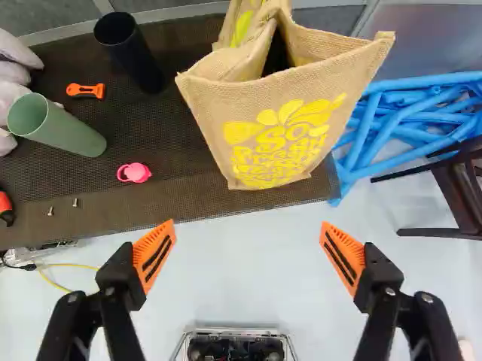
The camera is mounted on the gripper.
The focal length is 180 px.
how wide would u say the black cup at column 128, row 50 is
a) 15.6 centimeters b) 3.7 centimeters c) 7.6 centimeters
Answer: c)
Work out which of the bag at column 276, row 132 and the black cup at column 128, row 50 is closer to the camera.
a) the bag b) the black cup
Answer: a)
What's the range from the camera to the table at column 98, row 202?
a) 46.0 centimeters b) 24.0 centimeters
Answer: a)
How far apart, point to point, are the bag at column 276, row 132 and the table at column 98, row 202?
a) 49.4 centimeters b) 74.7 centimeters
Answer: a)
